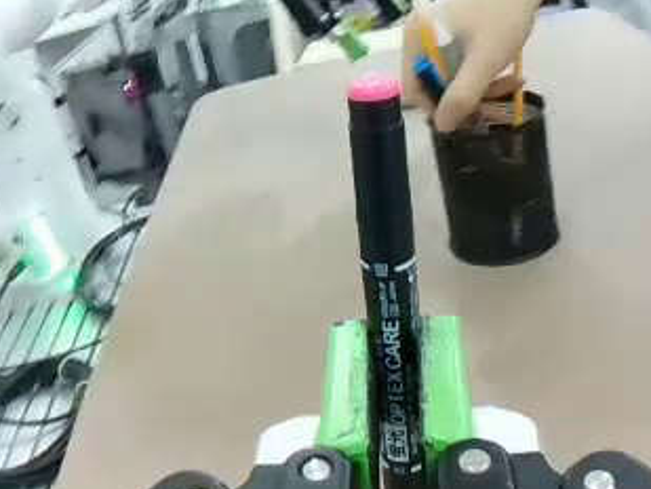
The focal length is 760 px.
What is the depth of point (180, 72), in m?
2.690
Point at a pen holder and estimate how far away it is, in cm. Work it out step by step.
Location: (494, 161)
Edges: (486, 106), (510, 262)
Apparent size = sqrt((510 - 486)^2 + (262 - 106)^2) = 158 px
Real size ≈ 10.5 cm
Depth = focal length * real size / apparent size = 760 * 10.5 / 158 = 50.5 cm
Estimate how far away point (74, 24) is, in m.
2.406
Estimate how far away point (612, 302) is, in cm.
44.8
